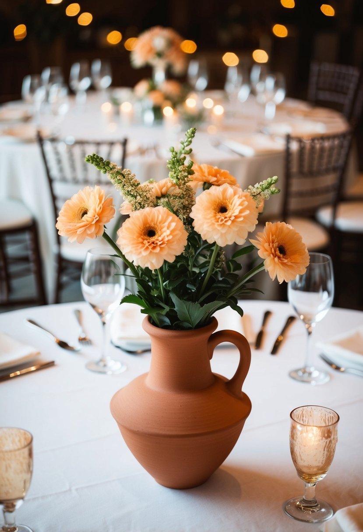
the gold textured glass cup at [311, 459] maximum length (feet) = 0.5
the blurred wine glass in background at [34, 93] maximum length (feet) = 0.6
the wine glass at [311, 308] maximum length (feet) = 0.7
width of the blurred wine glass in background at [34, 93] (feet) = 0.3
the bouquet of flowers at [186, 236] span across (feet) = 1.0
